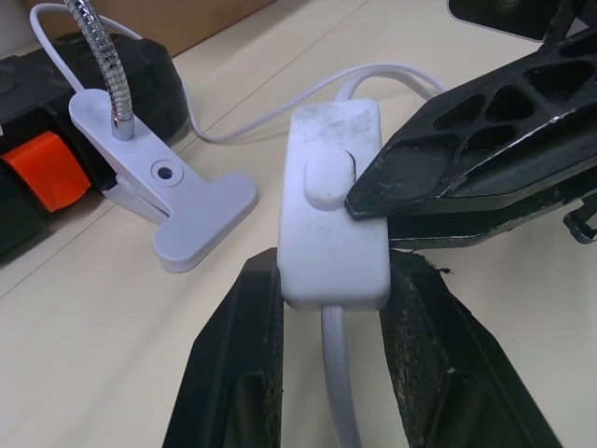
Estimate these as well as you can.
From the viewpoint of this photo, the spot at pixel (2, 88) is 8.8 inches away.
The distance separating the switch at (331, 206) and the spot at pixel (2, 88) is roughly 9.8 inches.
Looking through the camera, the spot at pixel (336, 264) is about 3.0 inches away.
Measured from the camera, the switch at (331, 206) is 3.2 inches away.
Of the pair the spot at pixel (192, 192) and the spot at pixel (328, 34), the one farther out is the spot at pixel (328, 34).
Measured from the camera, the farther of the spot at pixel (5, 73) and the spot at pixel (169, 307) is the spot at pixel (5, 73).
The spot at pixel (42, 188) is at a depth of 8.5 inches.
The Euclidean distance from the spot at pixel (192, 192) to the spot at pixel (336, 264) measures 6.4 inches.
